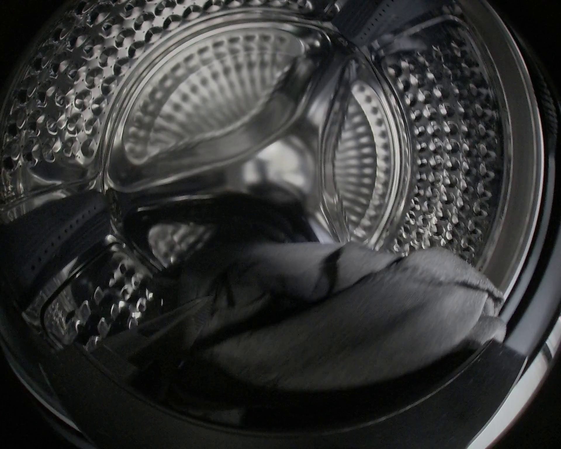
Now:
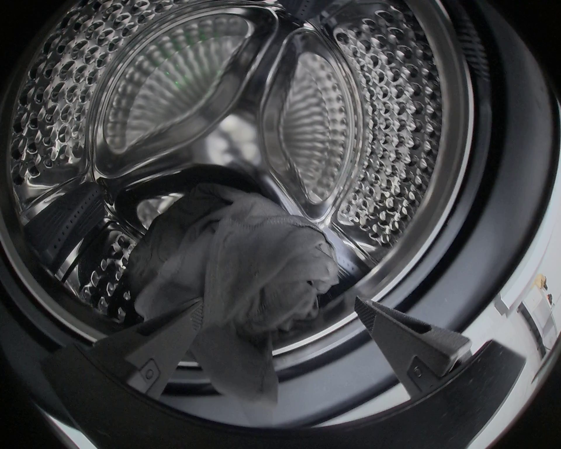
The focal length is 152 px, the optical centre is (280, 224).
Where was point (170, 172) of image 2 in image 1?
[195, 196]
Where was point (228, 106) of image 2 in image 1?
[280, 128]
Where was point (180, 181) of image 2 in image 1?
[204, 209]
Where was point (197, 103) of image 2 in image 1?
[240, 118]
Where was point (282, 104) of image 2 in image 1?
[335, 133]
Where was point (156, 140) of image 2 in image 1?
[184, 154]
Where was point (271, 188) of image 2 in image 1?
[312, 229]
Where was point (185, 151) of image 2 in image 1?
[217, 174]
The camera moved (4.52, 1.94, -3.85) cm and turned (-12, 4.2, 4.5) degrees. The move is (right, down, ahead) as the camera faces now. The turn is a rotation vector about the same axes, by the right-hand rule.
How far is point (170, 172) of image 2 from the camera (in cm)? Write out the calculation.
Same point in image 1: (195, 196)
Lens distortion: too large to triangulate
Depth by eye ≈ 18.7 cm
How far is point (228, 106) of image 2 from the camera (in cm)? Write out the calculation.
Same point in image 1: (280, 128)
Lens distortion: too large to triangulate
Depth by eye ≈ 16.3 cm
